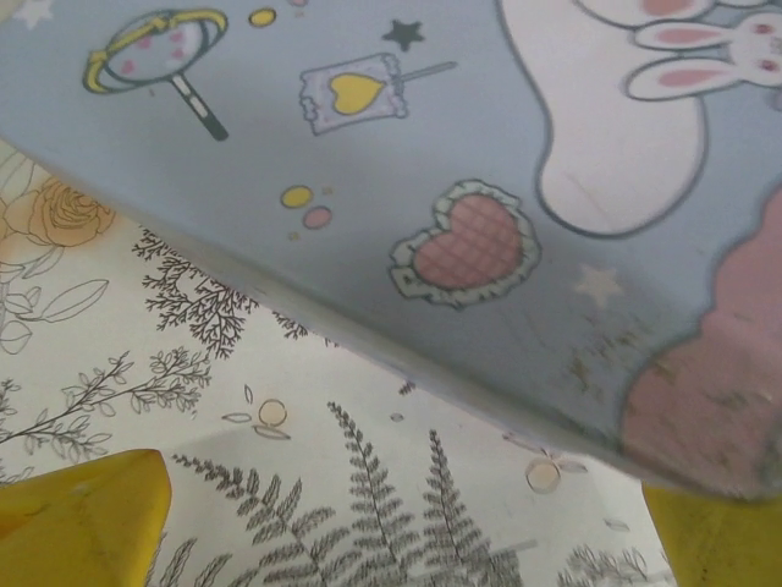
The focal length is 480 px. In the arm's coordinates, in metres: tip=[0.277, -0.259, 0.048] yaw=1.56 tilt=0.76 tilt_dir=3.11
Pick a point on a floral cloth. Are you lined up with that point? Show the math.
Floral cloth: at (321, 471)
Spot straight below the gripper: (401, 463)
Offset right in the image ≈ -0.021 m
Offset up in the image ≈ -0.002 m
Image right, in the arm's axes = (cos(yaw), sin(yaw)) = (cos(1.56), sin(1.56)) = (0.011, 1.000)
Image up, in the arm's axes = (-sin(yaw), cos(yaw)) = (-1.000, 0.011)
Move = offset right × image right + offset up × image up = -0.021 × (0.011, 1.000) + (-0.002) × (-1.000, 0.011) = (0.002, -0.021) m
Target = tip + move = (0.277, -0.259) + (0.002, -0.021) = (0.279, -0.280) m
Distance to move = √(0.002² + (-0.021)²) = 0.021 m
Lined up (within 0.02 m)? 0.021 ≥ 0.02, so no
